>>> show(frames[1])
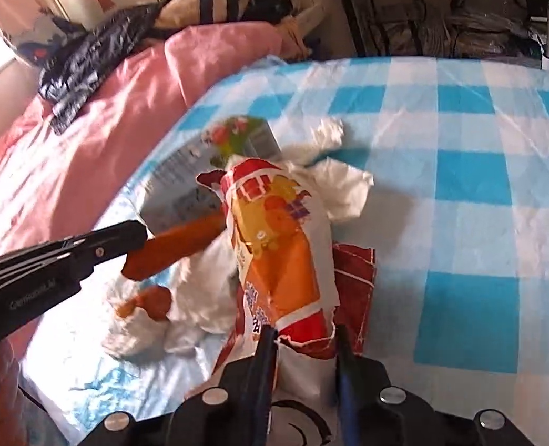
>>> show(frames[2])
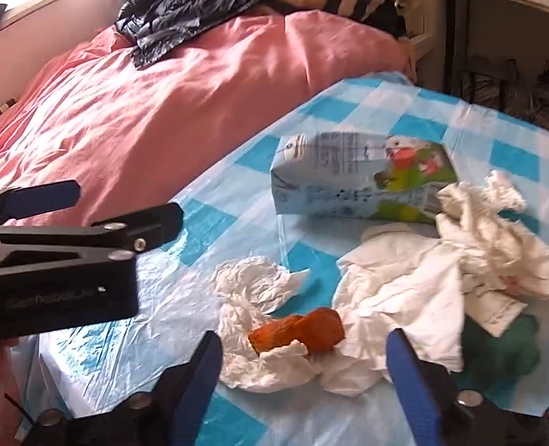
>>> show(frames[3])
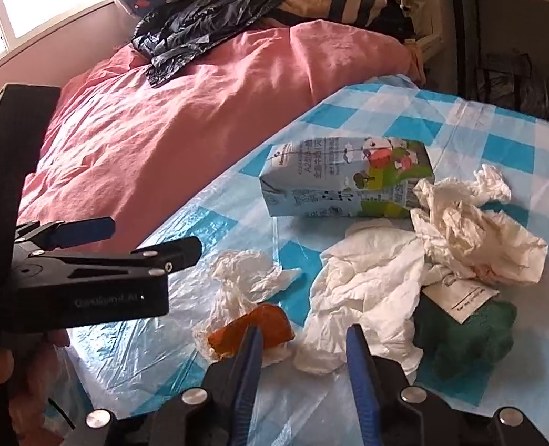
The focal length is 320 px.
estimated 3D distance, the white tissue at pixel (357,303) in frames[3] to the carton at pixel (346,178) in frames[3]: 0.09 m
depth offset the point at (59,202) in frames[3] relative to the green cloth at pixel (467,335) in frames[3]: 0.20 m
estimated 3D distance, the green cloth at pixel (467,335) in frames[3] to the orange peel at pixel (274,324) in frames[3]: 0.10 m
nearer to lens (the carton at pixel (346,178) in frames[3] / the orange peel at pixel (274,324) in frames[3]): The orange peel
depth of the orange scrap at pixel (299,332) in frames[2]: 0.15 m
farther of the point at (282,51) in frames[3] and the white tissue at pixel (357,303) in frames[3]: The point at (282,51) in frames[3]
